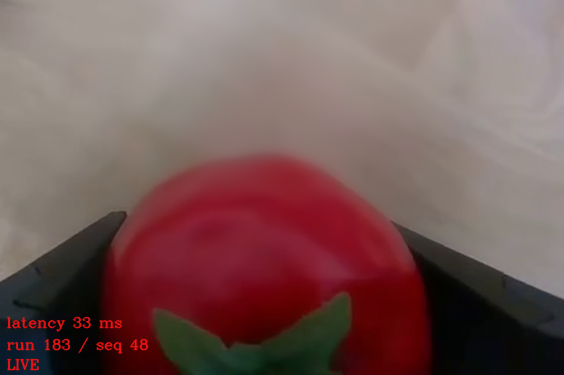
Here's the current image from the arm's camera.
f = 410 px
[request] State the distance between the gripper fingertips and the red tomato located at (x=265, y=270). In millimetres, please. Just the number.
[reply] 43
